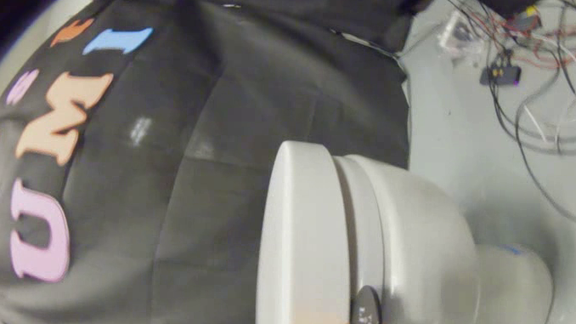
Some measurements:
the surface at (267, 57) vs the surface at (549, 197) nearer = surface at (549, 197)
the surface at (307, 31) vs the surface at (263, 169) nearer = surface at (263, 169)
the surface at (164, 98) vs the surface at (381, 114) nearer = surface at (164, 98)
